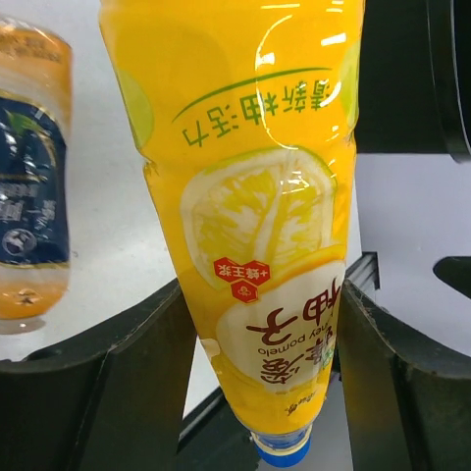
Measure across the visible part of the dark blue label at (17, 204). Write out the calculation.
Real span ≈ 10.0 cm
Endpoints: (15, 100), (19, 264)
Span in pixels = √((19 - 15)² + (264 - 100)²) = 164 px
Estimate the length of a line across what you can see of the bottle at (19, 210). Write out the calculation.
Real span ≈ 19.7 cm
Endpoints: (19, 21), (19, 332)
Span in pixels = 332 - 21 = 311 px
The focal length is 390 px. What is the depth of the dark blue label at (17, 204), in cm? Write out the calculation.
Distance = focal length × real span / span in pixels = 390 × 10.0 / 164 = 23.8 cm
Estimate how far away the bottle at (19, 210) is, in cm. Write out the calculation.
Distance = focal length × real span / span in pixels = 390 × 19.7 / 311 = 24.7 cm
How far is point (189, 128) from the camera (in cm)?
8.1
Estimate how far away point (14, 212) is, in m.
0.235
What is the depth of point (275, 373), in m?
0.131
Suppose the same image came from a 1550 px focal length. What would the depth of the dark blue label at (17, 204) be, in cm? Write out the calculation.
Distance = focal length × real span / span in pixels = 1550 × 10.0 / 164 = 94.5 cm
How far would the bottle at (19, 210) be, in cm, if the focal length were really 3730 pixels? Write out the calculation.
Distance = focal length × real span / span in pixels = 3730 × 19.7 / 311 = 236.3 cm
